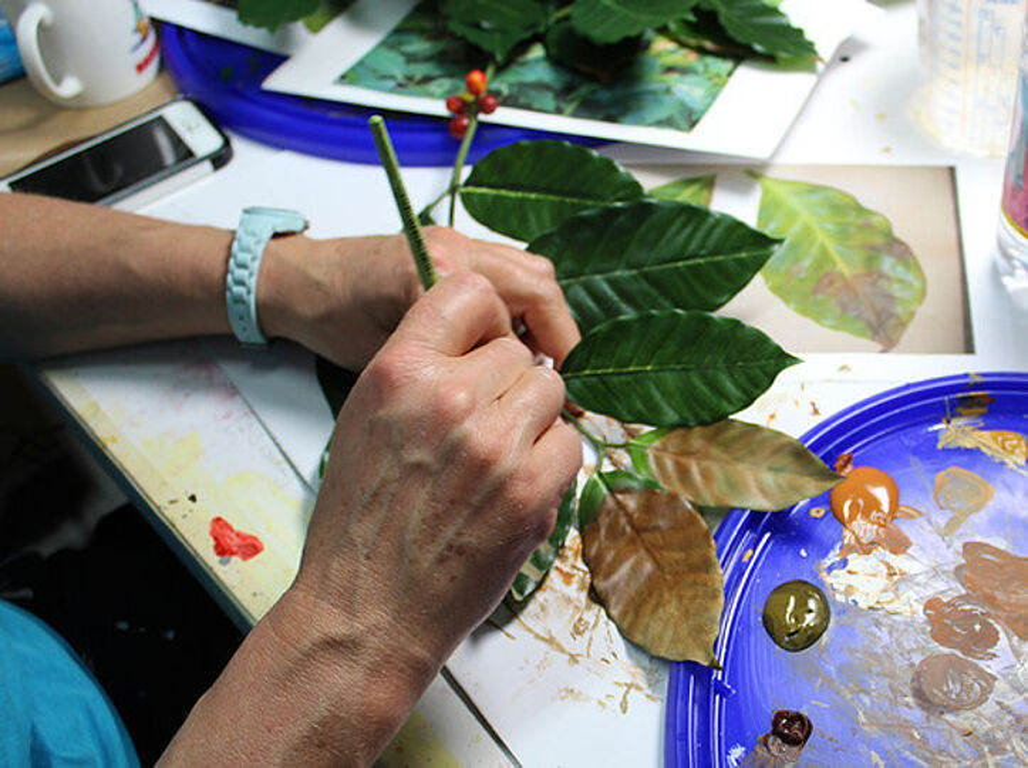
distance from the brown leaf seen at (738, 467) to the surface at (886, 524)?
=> 6.2 centimeters
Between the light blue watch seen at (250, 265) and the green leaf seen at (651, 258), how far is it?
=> 18.4 centimeters
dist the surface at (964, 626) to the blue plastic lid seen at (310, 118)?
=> 42.9 centimeters
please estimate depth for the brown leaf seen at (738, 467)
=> 61.1 centimeters
